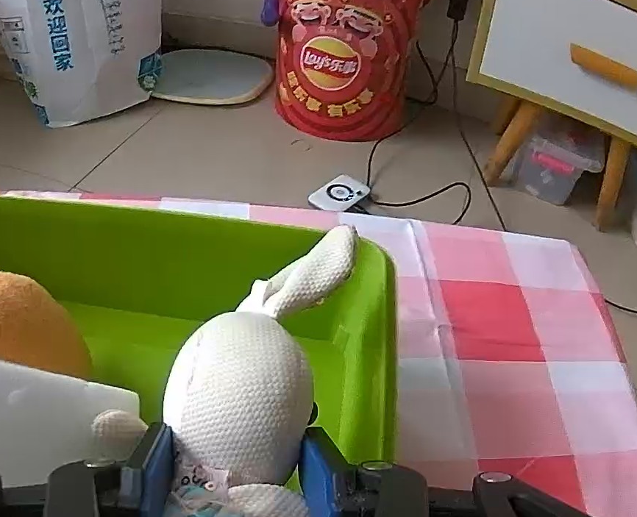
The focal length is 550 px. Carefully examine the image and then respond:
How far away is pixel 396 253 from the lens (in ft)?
1.07

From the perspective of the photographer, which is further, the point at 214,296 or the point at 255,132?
the point at 255,132

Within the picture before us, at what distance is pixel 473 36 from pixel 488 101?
13.0cm

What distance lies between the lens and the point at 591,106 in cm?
73.9

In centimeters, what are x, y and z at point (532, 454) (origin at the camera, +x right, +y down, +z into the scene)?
(10.7, 9.1, 23.9)

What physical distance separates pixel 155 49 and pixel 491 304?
3.042 ft

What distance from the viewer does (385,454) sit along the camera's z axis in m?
0.16

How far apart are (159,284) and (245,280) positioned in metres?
0.04

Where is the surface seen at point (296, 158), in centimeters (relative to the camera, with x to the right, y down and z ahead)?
(-3.5, -17.1, 93.0)

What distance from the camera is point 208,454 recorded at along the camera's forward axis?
0.12 meters

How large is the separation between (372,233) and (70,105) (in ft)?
2.70

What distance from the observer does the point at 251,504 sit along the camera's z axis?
116 mm

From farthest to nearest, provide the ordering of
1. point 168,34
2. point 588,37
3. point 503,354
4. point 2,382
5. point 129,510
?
point 168,34
point 588,37
point 503,354
point 2,382
point 129,510

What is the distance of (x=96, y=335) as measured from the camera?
0.825 feet

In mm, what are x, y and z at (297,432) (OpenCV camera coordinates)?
(-5, 43, 133)

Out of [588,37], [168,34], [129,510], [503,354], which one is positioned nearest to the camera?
[129,510]

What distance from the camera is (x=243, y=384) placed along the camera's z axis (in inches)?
5.13

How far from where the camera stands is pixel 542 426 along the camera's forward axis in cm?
25.1

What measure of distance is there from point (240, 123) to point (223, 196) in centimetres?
21.9

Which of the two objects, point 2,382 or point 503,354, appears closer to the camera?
point 2,382

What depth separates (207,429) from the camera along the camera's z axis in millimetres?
125

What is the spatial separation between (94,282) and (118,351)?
3.6 cm

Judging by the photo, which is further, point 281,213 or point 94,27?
point 94,27
